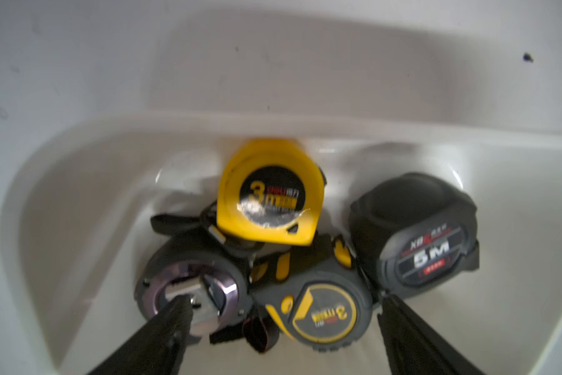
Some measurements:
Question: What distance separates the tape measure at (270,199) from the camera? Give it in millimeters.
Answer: 107

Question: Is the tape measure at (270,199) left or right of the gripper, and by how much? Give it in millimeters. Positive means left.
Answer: +8

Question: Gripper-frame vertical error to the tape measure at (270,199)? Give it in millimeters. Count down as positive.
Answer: -33

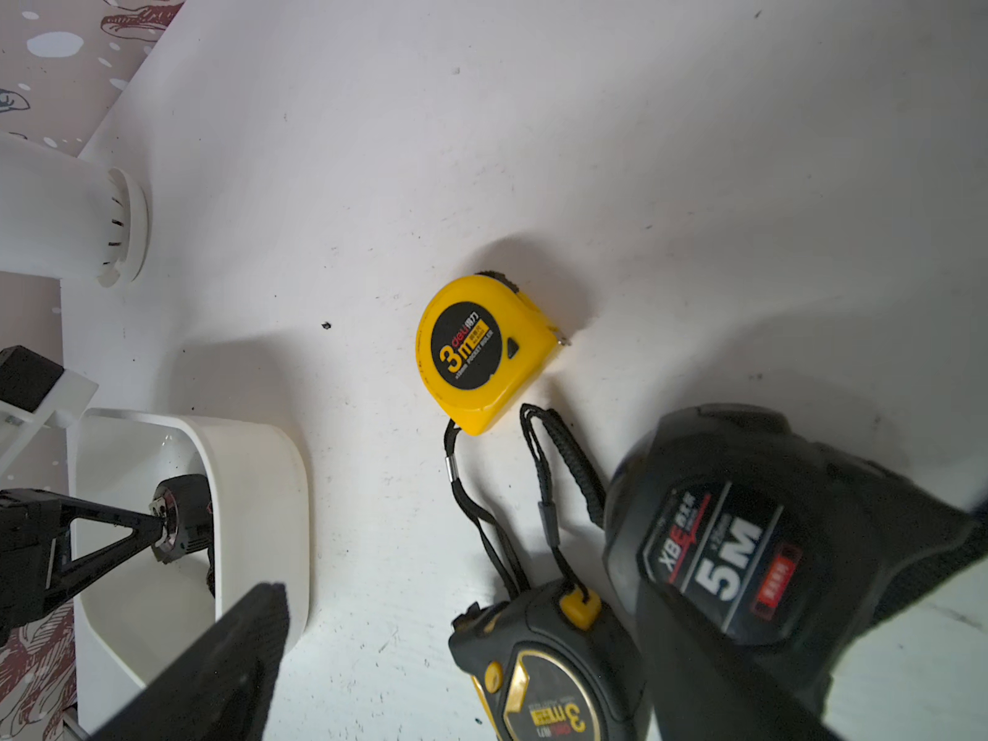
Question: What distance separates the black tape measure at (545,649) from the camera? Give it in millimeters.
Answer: 148

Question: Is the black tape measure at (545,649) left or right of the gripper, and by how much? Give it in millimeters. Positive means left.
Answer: -30

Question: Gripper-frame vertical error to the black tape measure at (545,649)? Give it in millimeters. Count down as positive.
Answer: +63

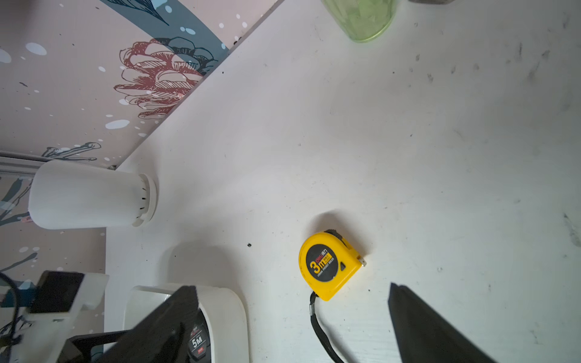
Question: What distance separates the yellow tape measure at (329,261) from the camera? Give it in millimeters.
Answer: 204

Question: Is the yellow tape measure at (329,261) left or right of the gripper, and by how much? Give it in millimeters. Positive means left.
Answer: -38

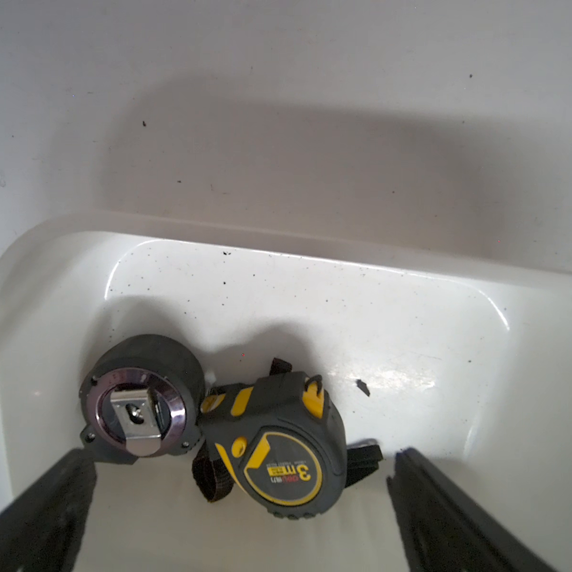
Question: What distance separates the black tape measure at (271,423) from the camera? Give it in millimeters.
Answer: 140

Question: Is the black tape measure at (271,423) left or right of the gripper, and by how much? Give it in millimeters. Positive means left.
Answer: -12

